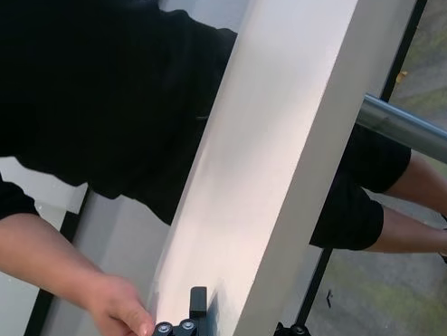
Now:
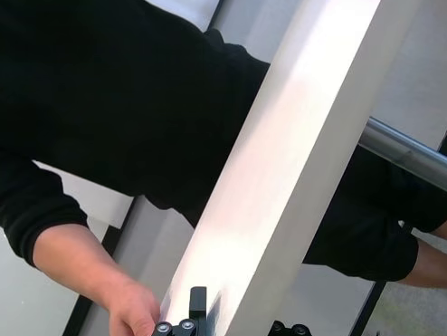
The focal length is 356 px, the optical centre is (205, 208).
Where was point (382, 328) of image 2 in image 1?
[332, 286]
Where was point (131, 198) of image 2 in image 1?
[87, 183]
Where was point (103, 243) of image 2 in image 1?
[62, 231]
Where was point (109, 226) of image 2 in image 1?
[67, 212]
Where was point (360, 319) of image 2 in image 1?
[313, 281]
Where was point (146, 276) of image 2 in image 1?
[107, 261]
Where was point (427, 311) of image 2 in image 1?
[369, 264]
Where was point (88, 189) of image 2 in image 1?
[41, 177]
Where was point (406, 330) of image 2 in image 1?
[353, 284]
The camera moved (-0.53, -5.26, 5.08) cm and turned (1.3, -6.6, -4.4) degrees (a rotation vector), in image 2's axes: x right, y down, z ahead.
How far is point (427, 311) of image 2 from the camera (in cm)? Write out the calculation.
Match in image 1: (369, 264)
Lens distortion: small
With the camera's turn undone = (369, 264) rotated by (-1.3, 6.6, 4.4) degrees = (417, 291)
Shift in y = 291 − 311 = -20 px
Pixels from centre = 291 − 208 = 83 px
Depth = (focal length × move down − pixels from centre × move ahead) / shift = (356 × (-5.26) − 83 × 5.08) / (-20) = (-1872.56 − 421.64) / (-20) = -2294.2 / (-20) = 114.7 cm
